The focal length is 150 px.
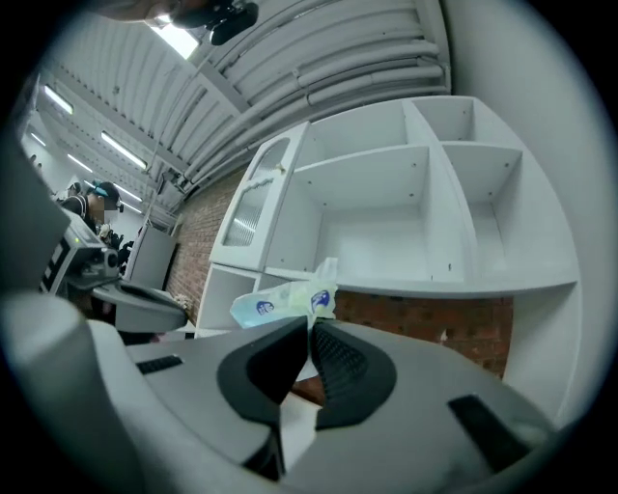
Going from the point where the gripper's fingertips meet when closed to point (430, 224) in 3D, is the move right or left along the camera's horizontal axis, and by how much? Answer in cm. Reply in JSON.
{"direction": "right", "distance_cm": 32.8}

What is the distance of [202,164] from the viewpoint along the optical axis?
1.763 metres

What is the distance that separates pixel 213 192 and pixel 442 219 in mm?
2320

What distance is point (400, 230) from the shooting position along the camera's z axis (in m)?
0.439

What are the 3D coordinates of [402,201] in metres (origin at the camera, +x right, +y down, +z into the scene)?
(0.314, -0.153, 0.438)

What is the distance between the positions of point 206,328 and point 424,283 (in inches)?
25.12

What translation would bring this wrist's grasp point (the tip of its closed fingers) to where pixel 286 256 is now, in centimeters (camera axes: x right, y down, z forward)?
(-6.0, -2.4, 30.2)

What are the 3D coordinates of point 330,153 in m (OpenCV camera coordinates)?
(0.099, -0.444, 0.632)

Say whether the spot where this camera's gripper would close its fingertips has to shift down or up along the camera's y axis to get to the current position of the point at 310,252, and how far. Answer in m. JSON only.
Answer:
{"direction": "up", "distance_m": 0.029}

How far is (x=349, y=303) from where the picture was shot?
0.503m

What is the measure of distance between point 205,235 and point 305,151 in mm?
1415

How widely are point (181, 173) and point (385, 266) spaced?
11.254 ft

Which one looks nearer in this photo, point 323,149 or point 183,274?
point 323,149

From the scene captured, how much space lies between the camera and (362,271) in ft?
1.503

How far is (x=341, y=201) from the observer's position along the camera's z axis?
520 mm

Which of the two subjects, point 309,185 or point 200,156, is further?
point 200,156

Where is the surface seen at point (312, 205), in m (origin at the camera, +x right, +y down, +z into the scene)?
(0.009, -0.154, 0.536)

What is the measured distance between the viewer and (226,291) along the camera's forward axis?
50.3 cm

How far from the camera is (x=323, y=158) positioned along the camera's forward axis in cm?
61.4

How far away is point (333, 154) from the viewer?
633 mm

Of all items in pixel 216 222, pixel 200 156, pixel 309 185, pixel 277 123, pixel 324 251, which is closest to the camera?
pixel 309 185

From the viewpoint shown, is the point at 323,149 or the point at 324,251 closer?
the point at 324,251

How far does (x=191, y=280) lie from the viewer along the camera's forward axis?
3.902 ft

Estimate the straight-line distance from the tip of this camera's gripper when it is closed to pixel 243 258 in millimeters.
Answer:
307

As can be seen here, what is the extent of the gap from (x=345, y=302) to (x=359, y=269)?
0.143 metres

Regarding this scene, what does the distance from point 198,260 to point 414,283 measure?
64.92 inches

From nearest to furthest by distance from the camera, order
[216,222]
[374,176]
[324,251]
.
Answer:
[374,176] < [324,251] < [216,222]
